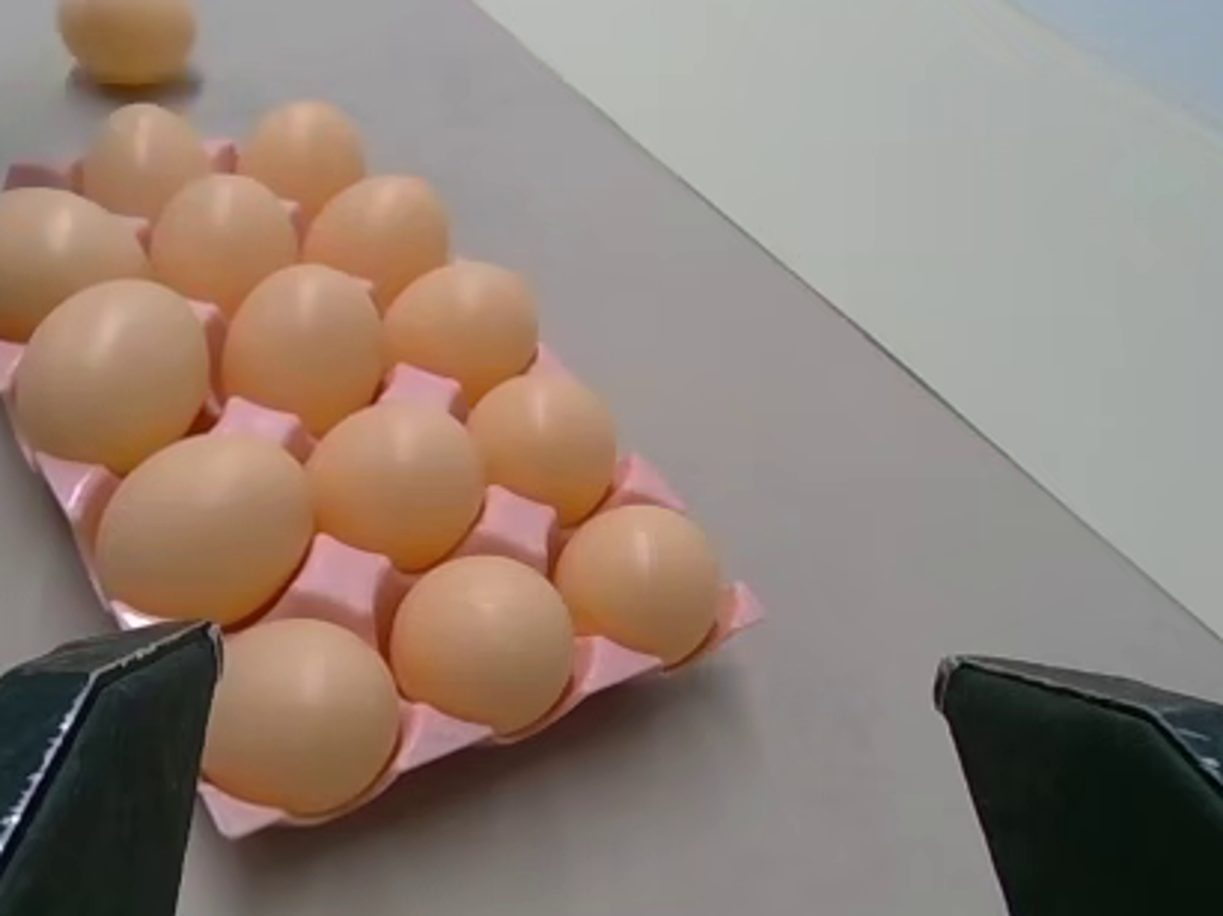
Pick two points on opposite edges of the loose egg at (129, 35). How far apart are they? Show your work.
Actual span ≈ 4.7 cm
Edge pixels: (61, 35), (194, 35)
Span in the image = 194 - 61 = 133 px
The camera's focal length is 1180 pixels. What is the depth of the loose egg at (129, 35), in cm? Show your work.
Distance from the camera = focal length × actual span / span in the image = 1180 × 4.7 / 133 = 41.7 cm
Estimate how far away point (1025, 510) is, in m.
0.367
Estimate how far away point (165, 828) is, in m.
0.085
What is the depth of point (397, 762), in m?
0.230
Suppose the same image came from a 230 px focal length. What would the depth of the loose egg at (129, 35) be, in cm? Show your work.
Distance from the camera = focal length × actual span / span in the image = 230 × 4.7 / 133 = 8.1 cm
